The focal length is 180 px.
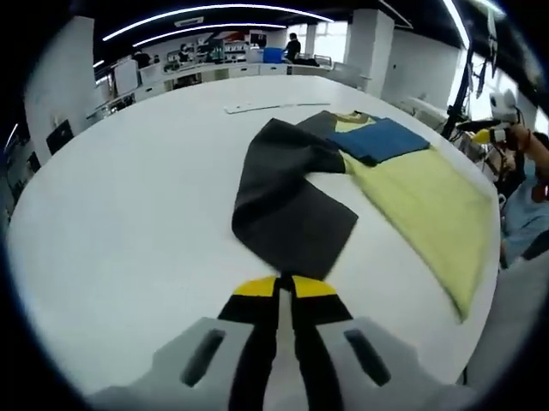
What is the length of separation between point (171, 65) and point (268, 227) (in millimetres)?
5077

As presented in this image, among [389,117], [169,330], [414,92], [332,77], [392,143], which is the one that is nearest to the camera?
[169,330]

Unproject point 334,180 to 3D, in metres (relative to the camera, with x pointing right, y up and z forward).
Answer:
(0.062, 0.026, 0.211)

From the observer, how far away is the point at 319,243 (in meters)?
0.15

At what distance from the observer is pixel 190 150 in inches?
9.58

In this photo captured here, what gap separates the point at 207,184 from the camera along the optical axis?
0.632 ft

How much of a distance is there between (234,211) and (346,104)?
20.01 inches

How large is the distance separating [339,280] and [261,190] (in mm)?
108

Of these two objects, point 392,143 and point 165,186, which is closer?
point 165,186

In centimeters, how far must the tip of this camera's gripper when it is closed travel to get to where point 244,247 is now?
3.8

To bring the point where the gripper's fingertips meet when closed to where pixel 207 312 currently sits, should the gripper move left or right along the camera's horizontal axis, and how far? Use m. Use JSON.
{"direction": "left", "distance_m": 0.051}

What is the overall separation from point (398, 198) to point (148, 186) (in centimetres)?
31.6

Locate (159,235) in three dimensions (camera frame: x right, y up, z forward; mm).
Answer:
(-117, -31, 141)

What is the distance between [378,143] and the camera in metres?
0.28

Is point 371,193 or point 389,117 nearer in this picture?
point 371,193

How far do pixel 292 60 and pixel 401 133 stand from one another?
2.52m

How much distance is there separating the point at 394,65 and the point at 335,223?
5.42m

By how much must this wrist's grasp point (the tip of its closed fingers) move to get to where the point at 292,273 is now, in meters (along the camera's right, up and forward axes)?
(0.009, -0.002, 0.002)

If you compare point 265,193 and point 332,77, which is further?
point 332,77

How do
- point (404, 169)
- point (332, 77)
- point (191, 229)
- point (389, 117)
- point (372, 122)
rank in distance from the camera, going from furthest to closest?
point (332, 77), point (389, 117), point (372, 122), point (404, 169), point (191, 229)

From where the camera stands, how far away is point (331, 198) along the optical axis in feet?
0.61

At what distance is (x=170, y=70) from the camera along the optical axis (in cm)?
281.4

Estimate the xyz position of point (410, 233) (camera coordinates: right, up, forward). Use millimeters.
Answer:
(137, -34, 158)

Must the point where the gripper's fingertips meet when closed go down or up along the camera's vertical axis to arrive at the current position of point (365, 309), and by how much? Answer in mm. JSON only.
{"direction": "down", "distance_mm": 32}

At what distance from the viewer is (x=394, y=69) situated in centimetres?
310.0

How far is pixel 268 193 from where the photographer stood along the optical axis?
0.17 m

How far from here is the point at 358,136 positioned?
0.938 feet
